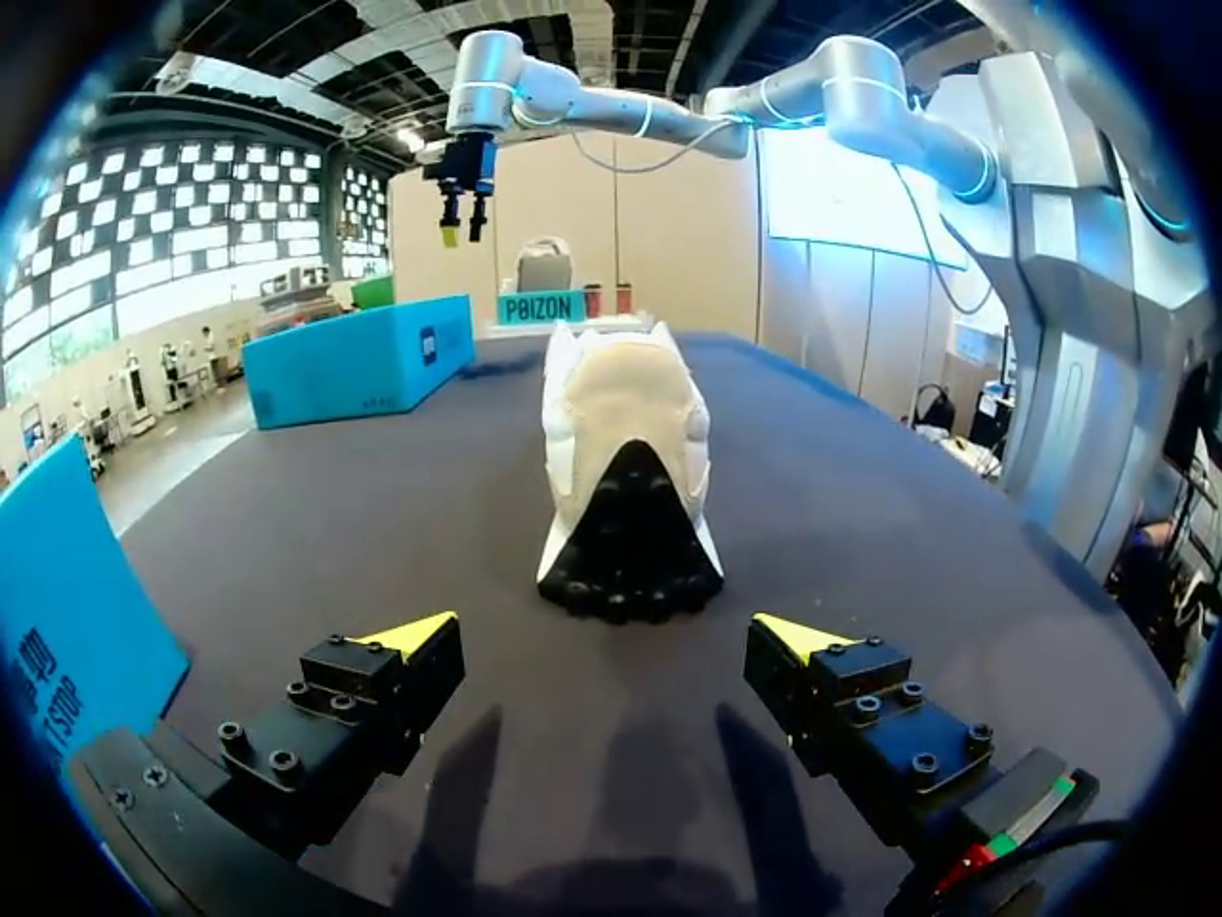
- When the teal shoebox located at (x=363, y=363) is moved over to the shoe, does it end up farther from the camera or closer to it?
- closer
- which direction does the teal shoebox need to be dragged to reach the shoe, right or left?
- right
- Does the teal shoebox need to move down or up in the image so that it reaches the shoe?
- down
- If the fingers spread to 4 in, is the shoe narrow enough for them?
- yep
